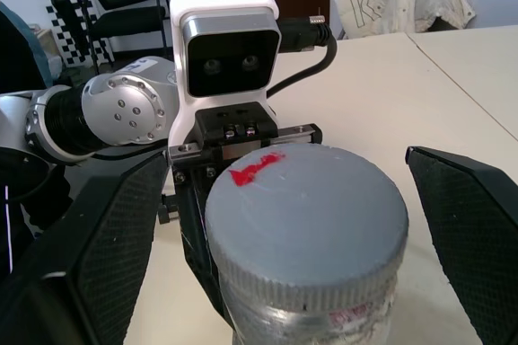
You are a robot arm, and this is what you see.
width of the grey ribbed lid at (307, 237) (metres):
0.04
